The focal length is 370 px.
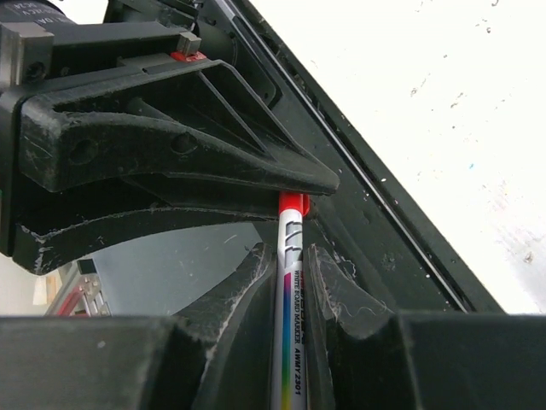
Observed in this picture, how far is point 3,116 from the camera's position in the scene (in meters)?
0.094

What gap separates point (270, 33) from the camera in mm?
417

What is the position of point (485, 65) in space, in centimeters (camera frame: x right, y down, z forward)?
(16.1, -10.6, 26.8)

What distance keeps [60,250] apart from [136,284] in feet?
1.683

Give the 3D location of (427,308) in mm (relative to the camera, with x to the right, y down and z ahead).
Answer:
(128, 86, 297)

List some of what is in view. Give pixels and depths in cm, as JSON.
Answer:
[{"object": "cap", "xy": [293, 204], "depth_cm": 15.9}]

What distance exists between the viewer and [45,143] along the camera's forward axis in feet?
0.307

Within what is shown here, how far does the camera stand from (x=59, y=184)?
3.97 inches

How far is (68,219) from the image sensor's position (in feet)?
0.400

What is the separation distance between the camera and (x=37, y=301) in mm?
2093

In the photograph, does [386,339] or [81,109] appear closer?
[386,339]

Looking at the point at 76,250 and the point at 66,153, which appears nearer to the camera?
the point at 66,153

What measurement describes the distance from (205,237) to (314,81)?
23.9cm

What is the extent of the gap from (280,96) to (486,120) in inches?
8.37

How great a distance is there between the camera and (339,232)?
353 mm

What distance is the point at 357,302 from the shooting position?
0.082 meters

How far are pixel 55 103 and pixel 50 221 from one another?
1.60 inches
